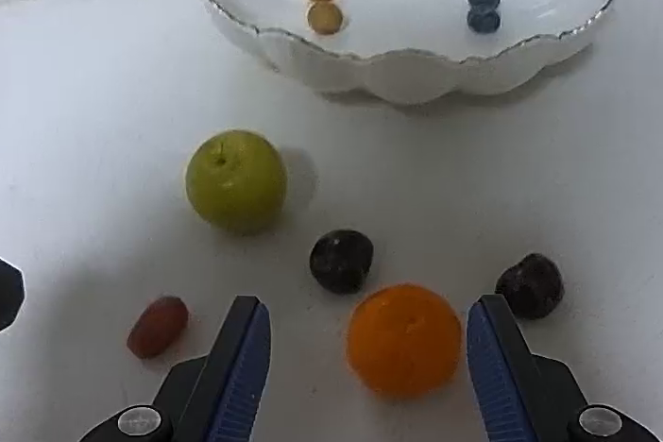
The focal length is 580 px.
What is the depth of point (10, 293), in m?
0.121
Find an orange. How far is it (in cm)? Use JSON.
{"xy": [404, 330], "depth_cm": 20.9}
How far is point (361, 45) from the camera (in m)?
0.379
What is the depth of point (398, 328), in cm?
21.0
